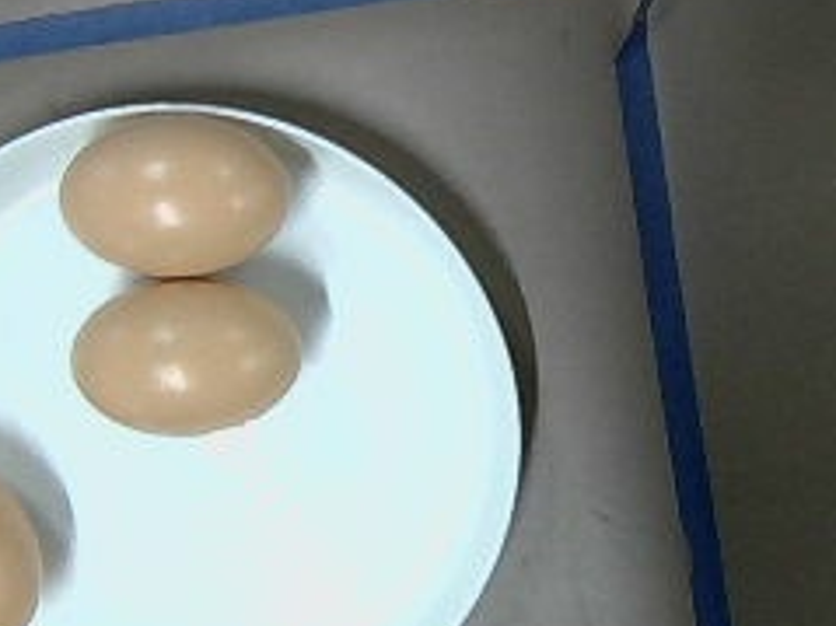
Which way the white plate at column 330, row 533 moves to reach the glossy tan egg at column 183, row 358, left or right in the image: left.
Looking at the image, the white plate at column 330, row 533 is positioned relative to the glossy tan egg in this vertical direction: down.
